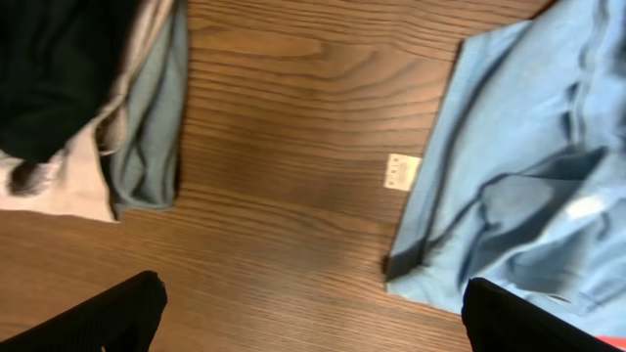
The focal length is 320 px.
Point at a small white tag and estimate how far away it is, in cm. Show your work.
Position in the image: (403, 164)
Endpoints: (399, 189), (405, 156)
Size in pixels = √((405 − 399)² + (189 − 156)²) = 34 px
Physical size ≈ 2.5 cm
Depth = focal length × physical size ÷ size in pixels = 320 × 2.5 ÷ 34 = 23.5 cm
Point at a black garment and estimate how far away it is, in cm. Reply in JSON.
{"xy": [62, 34], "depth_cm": 14.7}
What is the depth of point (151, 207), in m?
0.234
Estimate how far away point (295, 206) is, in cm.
25.2
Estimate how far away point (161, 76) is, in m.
0.220
